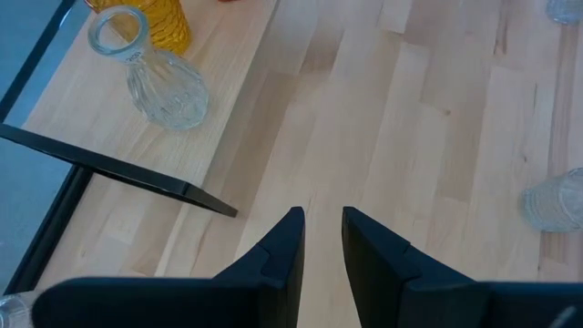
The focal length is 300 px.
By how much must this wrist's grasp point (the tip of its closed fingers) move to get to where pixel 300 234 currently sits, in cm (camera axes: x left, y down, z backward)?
(0.8, -0.1, 3.0)

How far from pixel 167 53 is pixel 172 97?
3.3 centimetres

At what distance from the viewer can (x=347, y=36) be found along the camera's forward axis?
1.563 ft

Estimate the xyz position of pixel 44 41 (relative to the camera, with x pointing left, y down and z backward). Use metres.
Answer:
(1.293, -0.650, -1.509)

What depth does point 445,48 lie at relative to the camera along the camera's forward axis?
464mm

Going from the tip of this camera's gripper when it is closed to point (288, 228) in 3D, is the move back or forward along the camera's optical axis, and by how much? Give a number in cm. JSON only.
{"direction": "back", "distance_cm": 2.5}

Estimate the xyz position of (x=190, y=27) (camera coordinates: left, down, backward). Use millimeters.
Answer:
(111, -149, -314)

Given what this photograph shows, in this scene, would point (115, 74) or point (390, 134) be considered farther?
point (390, 134)

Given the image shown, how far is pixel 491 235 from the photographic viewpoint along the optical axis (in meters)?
0.386

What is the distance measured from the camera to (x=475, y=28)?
47.3 cm

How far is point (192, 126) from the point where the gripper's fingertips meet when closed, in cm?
19.9

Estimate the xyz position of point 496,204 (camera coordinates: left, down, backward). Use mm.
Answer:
(-274, 51, -396)

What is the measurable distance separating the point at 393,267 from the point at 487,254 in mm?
402

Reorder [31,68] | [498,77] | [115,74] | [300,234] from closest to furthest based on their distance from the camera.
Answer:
1. [300,234]
2. [115,74]
3. [498,77]
4. [31,68]

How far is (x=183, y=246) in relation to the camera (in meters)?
0.395

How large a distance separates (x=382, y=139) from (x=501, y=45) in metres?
0.256

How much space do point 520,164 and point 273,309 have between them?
48.8 cm

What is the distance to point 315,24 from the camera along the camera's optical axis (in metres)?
0.485

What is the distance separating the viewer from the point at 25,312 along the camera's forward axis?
273 mm

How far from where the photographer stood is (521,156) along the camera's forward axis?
0.413 metres

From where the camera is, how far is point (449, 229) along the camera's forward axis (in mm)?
390

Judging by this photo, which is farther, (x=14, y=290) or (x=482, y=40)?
(x=482, y=40)

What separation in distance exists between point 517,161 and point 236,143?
1.317ft

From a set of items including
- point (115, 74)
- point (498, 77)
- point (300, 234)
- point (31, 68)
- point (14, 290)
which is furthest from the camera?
point (31, 68)

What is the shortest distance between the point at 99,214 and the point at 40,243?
7.6 centimetres

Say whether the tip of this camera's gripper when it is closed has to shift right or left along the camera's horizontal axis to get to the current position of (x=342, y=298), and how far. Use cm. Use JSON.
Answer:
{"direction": "right", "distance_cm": 5.2}

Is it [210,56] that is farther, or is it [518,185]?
[518,185]
